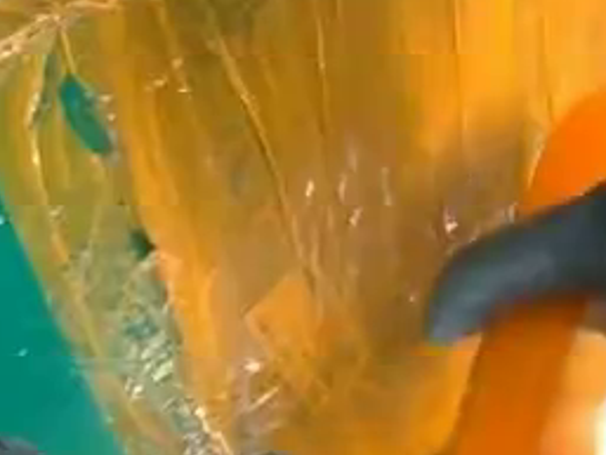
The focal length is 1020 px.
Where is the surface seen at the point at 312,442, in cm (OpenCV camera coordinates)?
(0.5, 9.1, 42.9)

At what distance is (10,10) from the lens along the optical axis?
0.271 meters

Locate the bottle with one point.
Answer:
[567, 376]

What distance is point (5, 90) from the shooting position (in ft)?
0.878

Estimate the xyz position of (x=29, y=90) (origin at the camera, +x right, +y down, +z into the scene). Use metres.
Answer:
(-0.068, -0.034, 0.272)

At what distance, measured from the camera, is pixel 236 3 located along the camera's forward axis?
0.300 metres

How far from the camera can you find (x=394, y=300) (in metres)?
0.419

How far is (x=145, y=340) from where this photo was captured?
336 mm

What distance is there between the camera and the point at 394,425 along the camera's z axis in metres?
0.471

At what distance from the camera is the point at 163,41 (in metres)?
0.290

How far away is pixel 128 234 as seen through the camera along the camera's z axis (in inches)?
12.33
